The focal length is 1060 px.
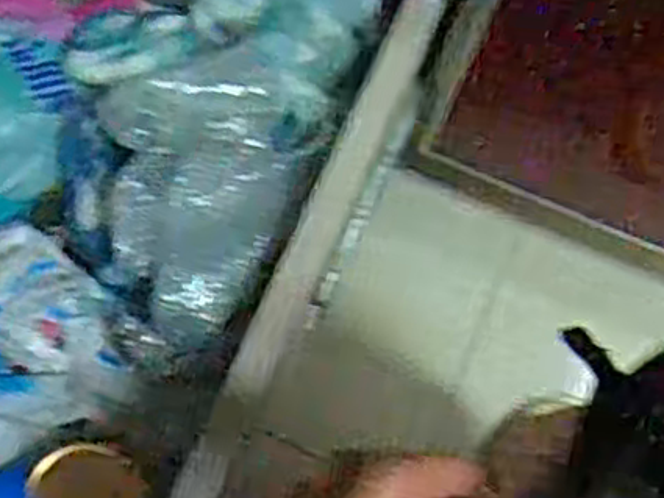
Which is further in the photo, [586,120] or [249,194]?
[586,120]

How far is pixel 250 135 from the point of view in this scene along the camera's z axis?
638 mm

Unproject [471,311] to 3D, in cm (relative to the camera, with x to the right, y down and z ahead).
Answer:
(10.7, 4.9, 85.3)

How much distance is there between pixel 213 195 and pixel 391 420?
11.92 inches

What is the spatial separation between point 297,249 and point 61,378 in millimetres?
155

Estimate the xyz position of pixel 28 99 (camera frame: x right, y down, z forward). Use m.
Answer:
(-0.203, -0.101, 0.692)

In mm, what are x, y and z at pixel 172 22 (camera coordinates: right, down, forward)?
(-106, -151, 699)

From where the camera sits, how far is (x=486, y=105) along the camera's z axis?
0.824 metres

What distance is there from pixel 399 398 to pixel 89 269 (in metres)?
0.312

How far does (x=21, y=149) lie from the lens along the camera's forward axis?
2.224 ft

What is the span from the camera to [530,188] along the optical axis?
2.765 feet

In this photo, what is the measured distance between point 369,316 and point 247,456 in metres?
0.325

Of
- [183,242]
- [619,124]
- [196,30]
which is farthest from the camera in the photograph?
[619,124]

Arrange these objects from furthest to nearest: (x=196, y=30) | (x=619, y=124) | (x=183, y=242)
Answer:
(x=619, y=124) > (x=196, y=30) > (x=183, y=242)

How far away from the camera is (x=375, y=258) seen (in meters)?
0.839

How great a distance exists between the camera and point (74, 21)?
2.317 ft

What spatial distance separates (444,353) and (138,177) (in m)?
0.337

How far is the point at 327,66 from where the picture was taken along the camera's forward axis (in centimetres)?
66.6

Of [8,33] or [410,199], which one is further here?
[410,199]

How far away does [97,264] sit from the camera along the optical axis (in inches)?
24.52

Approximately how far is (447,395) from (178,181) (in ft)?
1.085

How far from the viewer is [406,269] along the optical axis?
0.845 m

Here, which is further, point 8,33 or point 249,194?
point 8,33
